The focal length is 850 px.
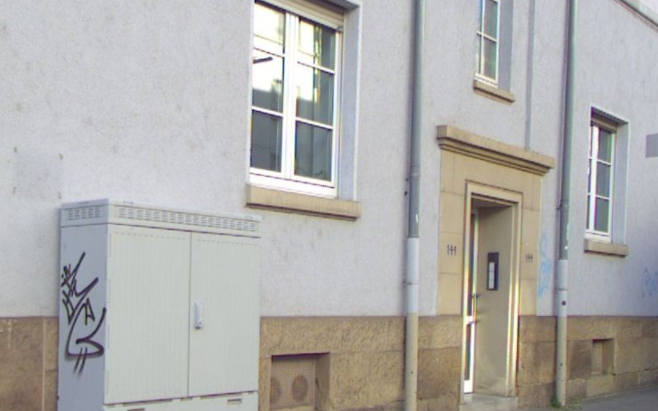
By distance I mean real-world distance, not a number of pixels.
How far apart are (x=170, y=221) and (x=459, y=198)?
4722mm

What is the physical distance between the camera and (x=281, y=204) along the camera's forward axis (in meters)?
7.08

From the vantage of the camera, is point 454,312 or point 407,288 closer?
point 407,288

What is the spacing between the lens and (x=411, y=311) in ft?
27.8

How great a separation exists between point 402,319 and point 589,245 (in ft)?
15.1

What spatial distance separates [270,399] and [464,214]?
353 centimetres

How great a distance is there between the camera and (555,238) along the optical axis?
1137 cm

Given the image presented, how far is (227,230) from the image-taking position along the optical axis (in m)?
5.75

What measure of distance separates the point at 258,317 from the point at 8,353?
2.31 metres

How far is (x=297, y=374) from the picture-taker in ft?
24.6

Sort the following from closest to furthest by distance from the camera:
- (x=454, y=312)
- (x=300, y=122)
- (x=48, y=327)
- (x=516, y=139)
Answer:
(x=48, y=327)
(x=300, y=122)
(x=454, y=312)
(x=516, y=139)

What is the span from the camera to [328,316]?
751 centimetres

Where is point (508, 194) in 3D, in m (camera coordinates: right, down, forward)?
(2.03, -0.10, 10.40)

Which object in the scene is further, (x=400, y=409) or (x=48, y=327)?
(x=400, y=409)

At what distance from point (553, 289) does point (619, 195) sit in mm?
2828

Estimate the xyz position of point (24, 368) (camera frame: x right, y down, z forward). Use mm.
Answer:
(-1881, 968, 4995)

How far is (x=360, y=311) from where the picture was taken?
7.94 meters

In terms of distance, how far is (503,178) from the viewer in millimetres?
10234

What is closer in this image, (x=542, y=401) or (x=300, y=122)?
(x=300, y=122)

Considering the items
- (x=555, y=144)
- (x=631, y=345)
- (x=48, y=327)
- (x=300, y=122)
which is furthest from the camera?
(x=631, y=345)

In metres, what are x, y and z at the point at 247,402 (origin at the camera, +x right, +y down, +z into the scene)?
(-0.56, 1.31, 5.81)

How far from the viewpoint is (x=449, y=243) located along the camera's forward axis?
30.3 ft

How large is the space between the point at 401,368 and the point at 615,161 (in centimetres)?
649
